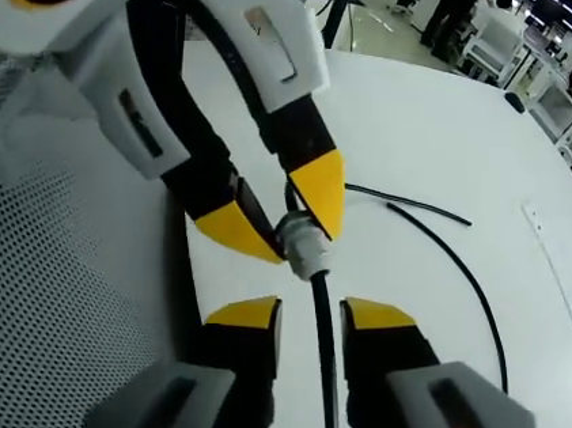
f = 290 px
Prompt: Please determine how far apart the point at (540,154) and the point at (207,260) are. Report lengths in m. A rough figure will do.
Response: 0.90 meters

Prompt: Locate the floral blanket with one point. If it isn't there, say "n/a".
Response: n/a

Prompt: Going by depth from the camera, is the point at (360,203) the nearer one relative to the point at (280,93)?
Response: no

